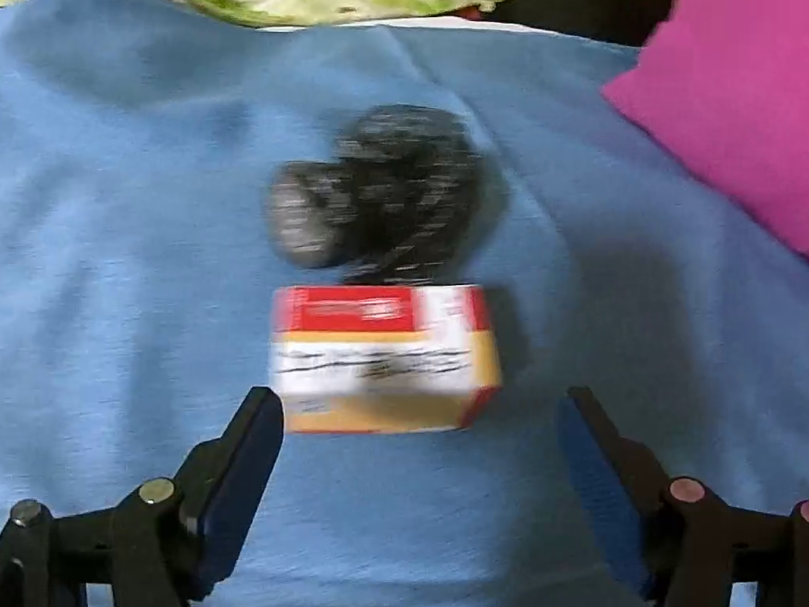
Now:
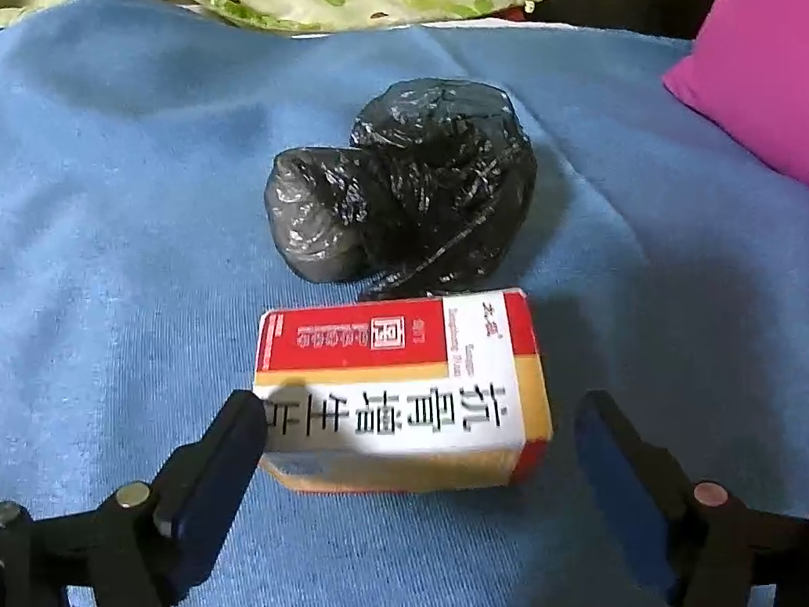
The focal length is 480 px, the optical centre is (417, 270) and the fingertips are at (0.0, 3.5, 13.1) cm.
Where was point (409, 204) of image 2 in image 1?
[380, 209]
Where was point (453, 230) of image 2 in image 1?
[414, 230]
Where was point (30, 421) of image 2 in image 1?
[53, 386]
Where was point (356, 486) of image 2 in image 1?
[344, 426]
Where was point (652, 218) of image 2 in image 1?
[579, 221]
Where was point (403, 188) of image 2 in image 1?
[375, 195]
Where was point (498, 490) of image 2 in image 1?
[454, 430]
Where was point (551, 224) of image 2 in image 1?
[492, 224]
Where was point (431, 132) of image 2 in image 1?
[401, 152]
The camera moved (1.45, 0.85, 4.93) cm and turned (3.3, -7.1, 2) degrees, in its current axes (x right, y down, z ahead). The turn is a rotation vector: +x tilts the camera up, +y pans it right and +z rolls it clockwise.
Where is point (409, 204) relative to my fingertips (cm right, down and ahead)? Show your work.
In image 1: (380, 209)
Lens distortion: small
Without the rotation = (380, 209) rotated by (-3.3, 7.1, -2) degrees = (438, 237)
Shift in y = 237 - 204 = 33 px
Pixels from centre = 237 - 270 = -33 px
Depth = (focal length * move down - pixels from centre * move ahead) / shift = (480 * 0.85 - (-33) * 4.93) / 33 = (408 - (-162.69)) / 33 = 570.69 / 33 = 17.3 cm
Right of the camera = (x - centre x) * depth / focal length = (409 - 417) * 17.3 / 480 = -0.3 cm
Down from the camera = (y - centre y) * depth / focal length = (204 - 270) * 17.3 / 480 = -2.4 cm
From the fingertips = (right, down, depth) - fingertips = (-0.3, -2.4, 17.3) - (0.0, 3.5, 13.1) = (-0.3, -5.9, 4.2) cm
Would closing now pinch that exact spot? no
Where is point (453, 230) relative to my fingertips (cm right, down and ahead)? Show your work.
In image 1: (414, 230)
Lens distortion: small
Without the rotation = (414, 230) rotated by (-3.3, 7.1, -2) degrees = (473, 257)
Shift in y = 257 - 230 = 27 px
Pixels from centre = 257 - 270 = -13 px
Depth = (focal length * move down - pixels from centre * move ahead) / shift = (480 * 0.85 - (-13) * 4.93) / 27 = (408 - (-64.09)) / 27 = 472.09 / 27 = 17.5 cm
Right of the camera = (x - centre x) * depth / focal length = (453 - 417) * 17.5 / 480 = 1.3 cm
Down from the camera = (y - centre y) * depth / focal length = (230 - 270) * 17.5 / 480 = -1.5 cm
From the fingertips = (right, down, depth) - fingertips = (1.3, -1.5, 17.5) - (0.0, 3.5, 13.1) = (1.3, -5.0, 4.4) cm
Would closing now pinch that exact spot? no
